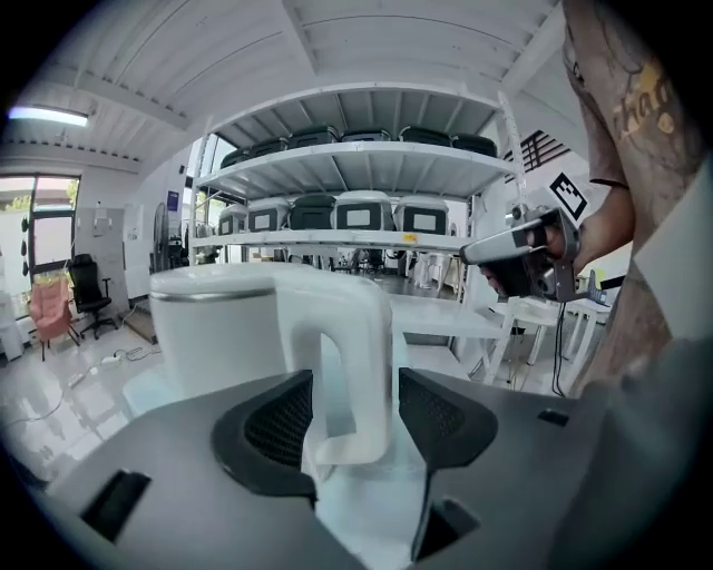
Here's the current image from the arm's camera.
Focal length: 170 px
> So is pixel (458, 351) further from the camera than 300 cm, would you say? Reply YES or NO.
NO
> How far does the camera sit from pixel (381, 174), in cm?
I'd estimate 94.8 cm.
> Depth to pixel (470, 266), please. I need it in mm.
Depth: 1194 mm.
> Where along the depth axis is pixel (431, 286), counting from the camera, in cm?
Around 413.2 cm.
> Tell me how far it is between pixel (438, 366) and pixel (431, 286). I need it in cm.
roughly 329.3 cm
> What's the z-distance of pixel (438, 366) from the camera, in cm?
Approximately 117.1 cm.
